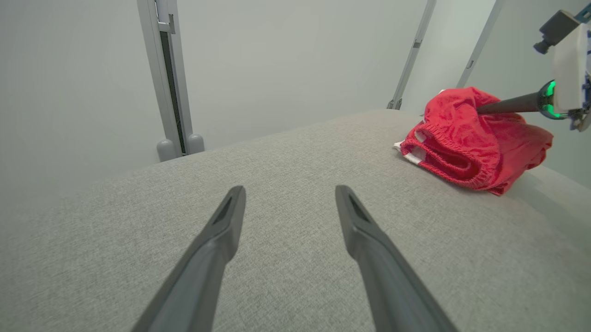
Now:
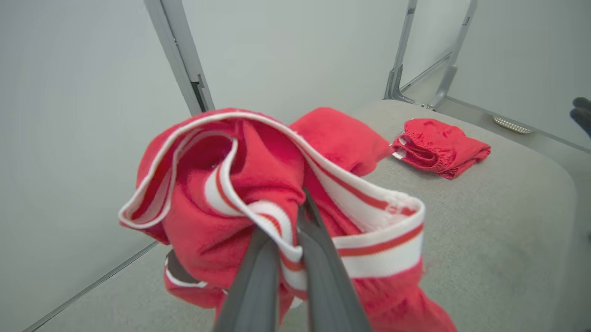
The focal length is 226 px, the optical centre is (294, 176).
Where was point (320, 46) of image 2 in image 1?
[323, 44]
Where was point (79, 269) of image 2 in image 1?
out of view
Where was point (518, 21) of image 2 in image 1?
[522, 69]
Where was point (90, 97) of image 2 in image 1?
out of view
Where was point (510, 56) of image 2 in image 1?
hidden
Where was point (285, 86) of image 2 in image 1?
[277, 75]
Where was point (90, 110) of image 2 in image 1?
[4, 5]
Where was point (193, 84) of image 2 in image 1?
[161, 28]
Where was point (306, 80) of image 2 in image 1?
[302, 77]
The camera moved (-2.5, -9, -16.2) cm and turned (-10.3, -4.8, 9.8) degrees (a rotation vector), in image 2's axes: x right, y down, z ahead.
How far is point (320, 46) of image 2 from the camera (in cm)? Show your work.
In image 1: (323, 44)
Lens distortion: small
With the camera's turn undone = (323, 44) rotated by (10.3, 4.8, -9.8) degrees = (318, -25)
Shift in y = -25 - 46 = -71 px
Pixels from centre = -25 - 176 = -201 px
Depth = (focal length · move down - pixels from centre · move ahead) / shift = (226 · (-9) - (-201) · (-16.2)) / (-71) = (-2034 - 3256.2) / (-71) = -5290.2 / (-71) = 74.5 cm
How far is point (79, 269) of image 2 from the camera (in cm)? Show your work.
In image 1: out of view, so can't triangulate
Estimated depth ≈ 57.1 cm
